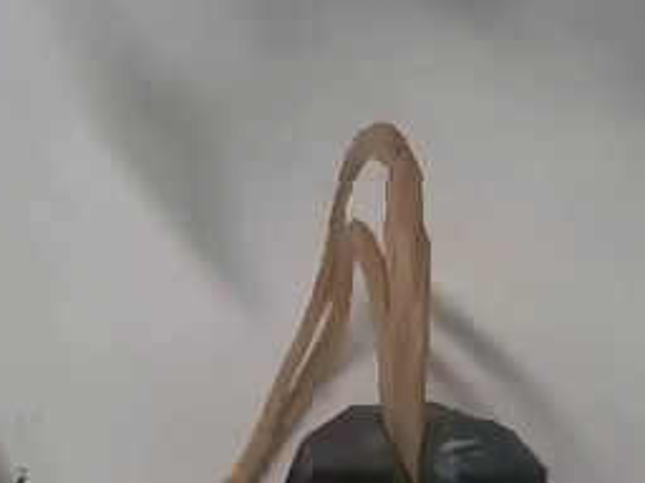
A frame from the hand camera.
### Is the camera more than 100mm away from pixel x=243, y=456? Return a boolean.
True

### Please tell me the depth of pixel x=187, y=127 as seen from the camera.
Looks like 230mm.

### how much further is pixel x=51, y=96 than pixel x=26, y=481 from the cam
Pixel x=51, y=96 is farther by 92mm.

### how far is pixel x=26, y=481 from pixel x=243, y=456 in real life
Looks like 62mm.

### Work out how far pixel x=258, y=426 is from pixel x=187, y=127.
It comes to 97mm.

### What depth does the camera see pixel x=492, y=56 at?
Pixel x=492, y=56 sits about 181mm away.

